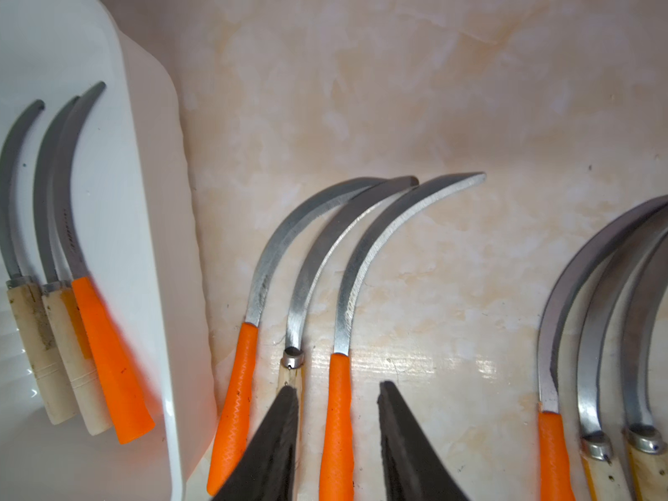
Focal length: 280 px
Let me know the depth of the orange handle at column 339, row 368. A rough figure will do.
9 inches

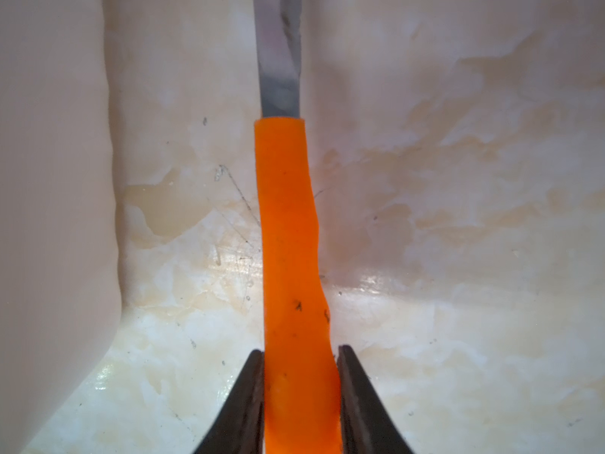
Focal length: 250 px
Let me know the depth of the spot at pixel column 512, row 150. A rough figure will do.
4 inches

